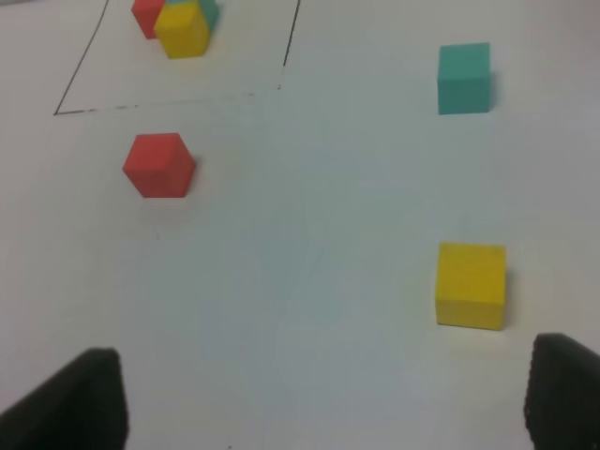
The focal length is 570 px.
The lateral offset of the loose teal cube at (x=464, y=77) from the gripper fingertips is 5.3in to the right.
To be level with the loose teal cube at (x=464, y=77), the gripper must still advance 14.0in.
